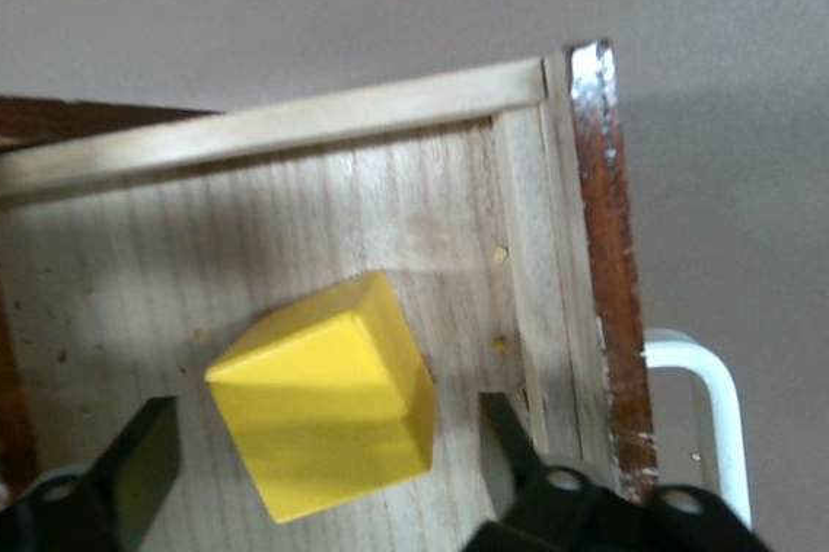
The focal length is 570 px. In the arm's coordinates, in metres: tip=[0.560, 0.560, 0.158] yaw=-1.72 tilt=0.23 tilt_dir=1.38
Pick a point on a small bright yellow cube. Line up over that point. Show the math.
Small bright yellow cube: at (327, 414)
Where the gripper would land: (329, 409)
Error right in the picture: about 0.006 m
Error up in the picture: about 0.009 m
Picture right, in the arm's axes = (cos(yaw), sin(yaw)) = (cos(-1.72), sin(-1.72)) = (-0.149, -0.989)
Picture up, in the arm's axes = (-sin(yaw), cos(yaw)) = (0.989, -0.149)
Move = error right * picture right + error up * picture up = 0.006 * (-0.149, -0.989) + 0.009 * (0.989, -0.149) = (0.008, -0.007) m
Target = tip + move = (0.560, 0.560) + (0.008, -0.007) = (0.568, 0.553) m
Length of the move = sqrt(0.008^2 + (-0.007)^2) = 0.011 m
Lined up before the move (within 0.02 m)? 0.011 < 0.02, so yes
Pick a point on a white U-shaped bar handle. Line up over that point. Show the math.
White U-shaped bar handle: at (727, 415)
Where the gripper would land: (329, 409)
Error right in the picture: about 0.110 m
Error up in the picture: about 0.002 m
Picture right, in the arm's axes = (cos(yaw), sin(yaw)) = (cos(-1.72), sin(-1.72)) = (-0.149, -0.989)
Picture up, in the arm's axes = (-sin(yaw), cos(yaw)) = (0.989, -0.149)
Move = error right * picture right + error up * picture up = 0.110 * (-0.149, -0.989) + 0.002 * (0.989, -0.149) = (-0.014, -0.109) m
Target = tip + move = (0.560, 0.560) + (-0.014, -0.109) = (0.546, 0.451) m
Length of the move = sqrt((-0.014)^2 + (-0.109)^2) = 0.110 m
Lined up before the move (within 0.02 m)? 0.110 >= 0.02, so no
